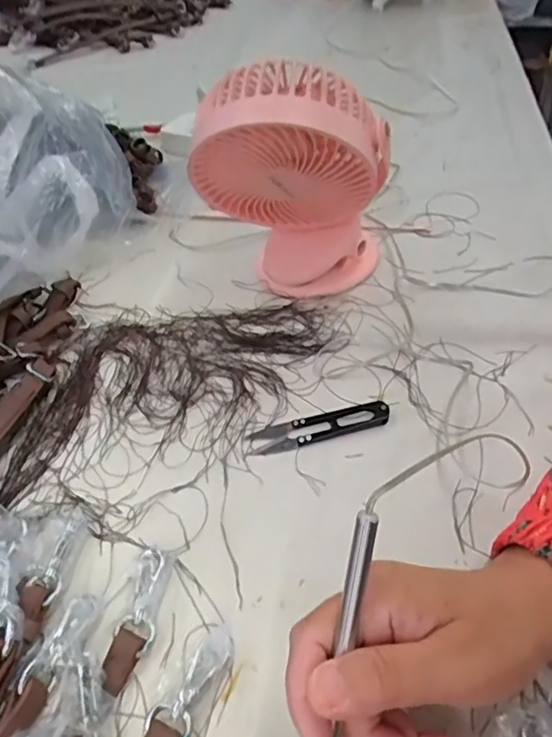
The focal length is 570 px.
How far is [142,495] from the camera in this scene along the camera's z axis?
1.225ft

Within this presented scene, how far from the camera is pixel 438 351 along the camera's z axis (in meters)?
0.444

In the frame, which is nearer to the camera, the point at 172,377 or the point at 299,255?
the point at 172,377

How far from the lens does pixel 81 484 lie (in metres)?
0.378

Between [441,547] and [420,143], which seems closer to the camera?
[441,547]

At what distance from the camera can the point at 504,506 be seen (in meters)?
0.353

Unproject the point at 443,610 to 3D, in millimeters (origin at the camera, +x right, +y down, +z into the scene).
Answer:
(69, 99, 232)

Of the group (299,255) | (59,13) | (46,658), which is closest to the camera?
(46,658)

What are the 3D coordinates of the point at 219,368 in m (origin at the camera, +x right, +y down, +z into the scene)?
(-0.044, 0.000, 0.443)

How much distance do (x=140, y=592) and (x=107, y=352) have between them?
0.201 m

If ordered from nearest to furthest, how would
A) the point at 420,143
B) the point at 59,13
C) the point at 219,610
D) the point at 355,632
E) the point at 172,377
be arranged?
the point at 355,632 → the point at 219,610 → the point at 172,377 → the point at 420,143 → the point at 59,13

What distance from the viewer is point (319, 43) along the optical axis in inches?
35.48

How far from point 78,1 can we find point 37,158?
2.300ft

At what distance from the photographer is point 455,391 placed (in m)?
0.419

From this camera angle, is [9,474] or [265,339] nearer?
[9,474]

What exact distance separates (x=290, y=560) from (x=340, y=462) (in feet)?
0.243

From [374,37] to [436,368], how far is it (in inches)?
22.82

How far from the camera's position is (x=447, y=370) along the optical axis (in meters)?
0.436

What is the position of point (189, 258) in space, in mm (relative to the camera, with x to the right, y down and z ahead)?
(-82, -105, 539)

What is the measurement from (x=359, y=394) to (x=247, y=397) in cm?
8.4

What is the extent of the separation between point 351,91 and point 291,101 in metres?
0.039

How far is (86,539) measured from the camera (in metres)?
0.347

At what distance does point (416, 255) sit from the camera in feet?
1.680
